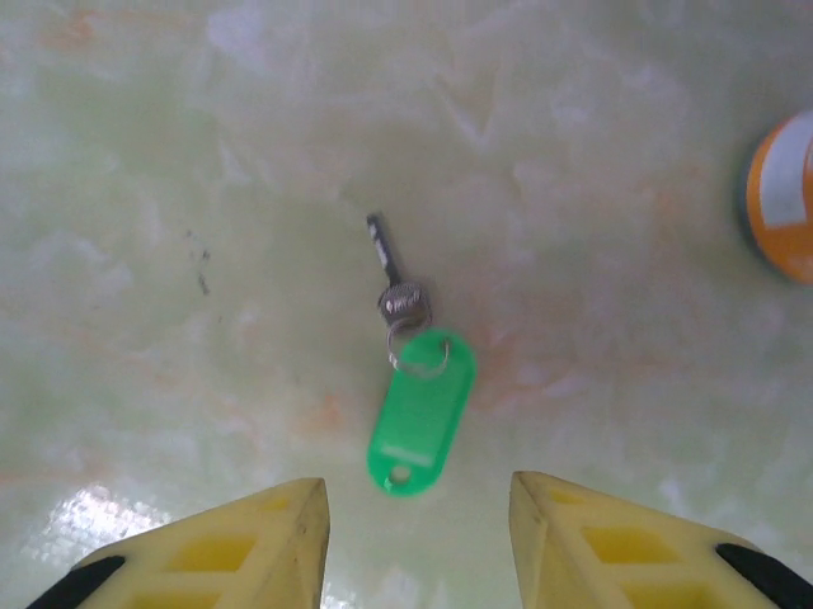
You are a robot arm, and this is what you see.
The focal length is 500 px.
Tip to tip, the green tag measures about 0.049m.
A grasp on the green tag requires a jaw opening of about 0.022m.
The estimated distance from the green tag seen at (424, 405) to the silver key seen at (404, 307) is 0.028m.
